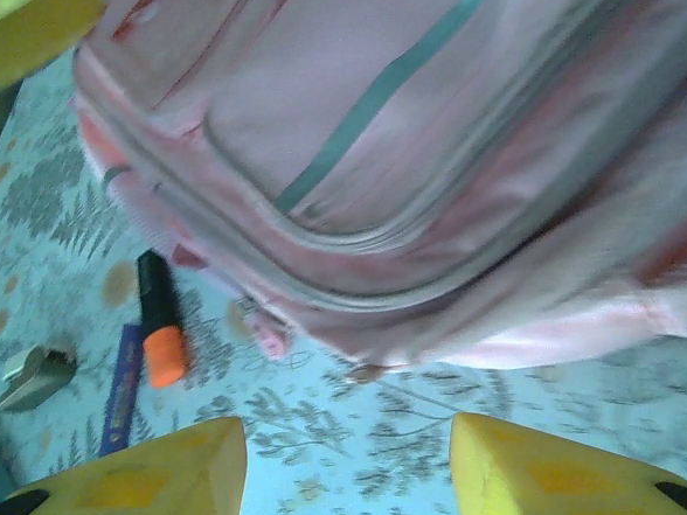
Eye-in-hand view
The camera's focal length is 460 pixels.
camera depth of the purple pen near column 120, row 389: 12.1in
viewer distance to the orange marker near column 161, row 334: 11.8in
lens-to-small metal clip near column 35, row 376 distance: 13.3in
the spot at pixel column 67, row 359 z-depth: 14.1in
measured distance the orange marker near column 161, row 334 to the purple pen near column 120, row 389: 2.0in
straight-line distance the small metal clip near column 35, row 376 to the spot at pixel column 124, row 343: 3.4in
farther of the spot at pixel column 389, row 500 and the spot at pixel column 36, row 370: The spot at pixel column 36, row 370
